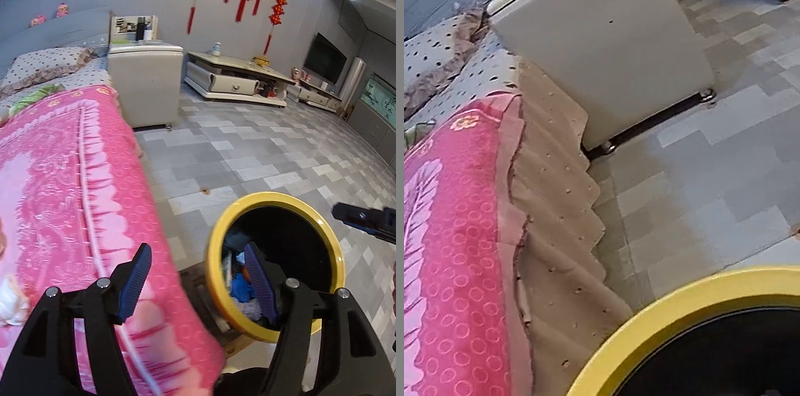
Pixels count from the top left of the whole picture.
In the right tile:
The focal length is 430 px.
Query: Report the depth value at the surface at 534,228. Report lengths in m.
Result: ~0.584 metres.
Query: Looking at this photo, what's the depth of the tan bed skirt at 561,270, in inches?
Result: ~23.2 inches.
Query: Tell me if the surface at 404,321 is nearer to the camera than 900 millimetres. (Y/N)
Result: Y.
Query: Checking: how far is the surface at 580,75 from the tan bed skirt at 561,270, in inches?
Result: ~30.1 inches.
